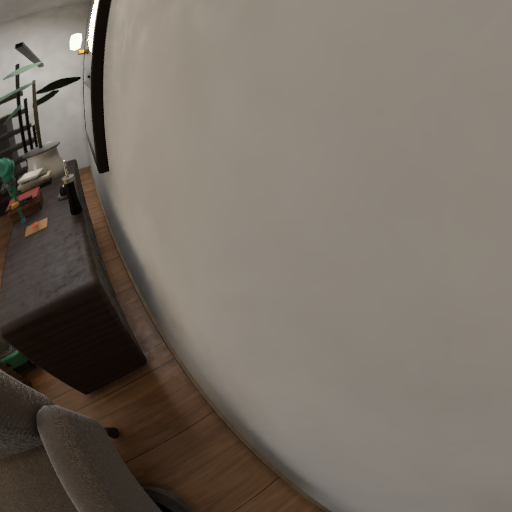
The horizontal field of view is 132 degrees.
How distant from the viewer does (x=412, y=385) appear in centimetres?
10.7

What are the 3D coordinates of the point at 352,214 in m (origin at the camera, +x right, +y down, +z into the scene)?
(0.051, -0.022, 0.108)

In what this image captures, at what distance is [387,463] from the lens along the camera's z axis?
0.476 feet

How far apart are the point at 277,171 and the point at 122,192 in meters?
0.676

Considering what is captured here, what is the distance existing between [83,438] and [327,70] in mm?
848

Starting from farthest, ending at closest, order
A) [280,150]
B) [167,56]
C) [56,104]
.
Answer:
[56,104]
[167,56]
[280,150]

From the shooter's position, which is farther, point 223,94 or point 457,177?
point 223,94

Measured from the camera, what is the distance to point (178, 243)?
330 millimetres

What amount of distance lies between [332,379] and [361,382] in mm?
32

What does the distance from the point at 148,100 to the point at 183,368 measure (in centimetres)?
118.7

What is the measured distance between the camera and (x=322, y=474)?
31.0 centimetres

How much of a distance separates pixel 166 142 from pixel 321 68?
0.730ft

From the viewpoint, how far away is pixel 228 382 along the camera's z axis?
0.460 meters

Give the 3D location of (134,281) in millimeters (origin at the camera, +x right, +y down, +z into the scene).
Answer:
(-861, 181, 1407)

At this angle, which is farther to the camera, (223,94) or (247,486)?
(247,486)

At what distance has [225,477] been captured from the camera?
70.5 cm

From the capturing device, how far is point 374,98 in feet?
0.239

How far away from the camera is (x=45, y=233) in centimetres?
68.9

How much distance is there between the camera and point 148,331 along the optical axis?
125.3cm

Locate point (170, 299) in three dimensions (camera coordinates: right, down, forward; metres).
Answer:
(-0.228, 0.116, 0.554)

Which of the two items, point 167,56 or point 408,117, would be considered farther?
point 167,56

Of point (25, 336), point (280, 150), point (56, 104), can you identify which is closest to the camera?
point (280, 150)

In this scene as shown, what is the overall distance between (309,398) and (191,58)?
0.379 metres
